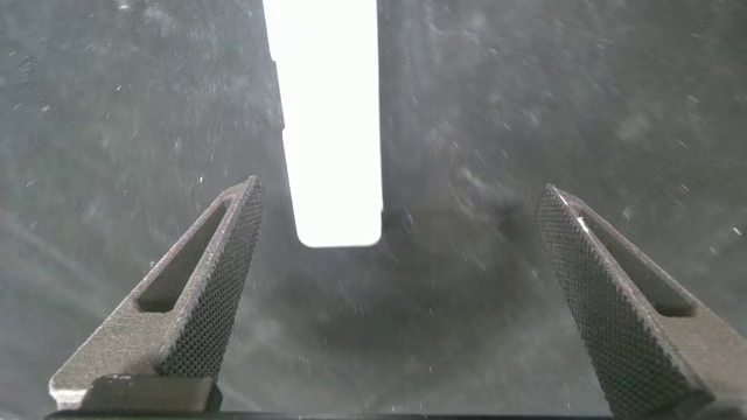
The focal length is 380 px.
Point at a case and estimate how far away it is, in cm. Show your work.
Position in the image: (325, 118)
Opposite edges: (284, 124), (380, 121)
Apparent size = √((380 − 284)² + (124 − 121)²) = 96 px
True size ≈ 3.7 cm
Distance from the camera = focal length × true size ÷ apparent size = 380 × 3.7 ÷ 96 = 14.6 cm
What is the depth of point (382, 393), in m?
0.225
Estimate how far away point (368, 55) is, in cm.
13.2
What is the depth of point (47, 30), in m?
0.138
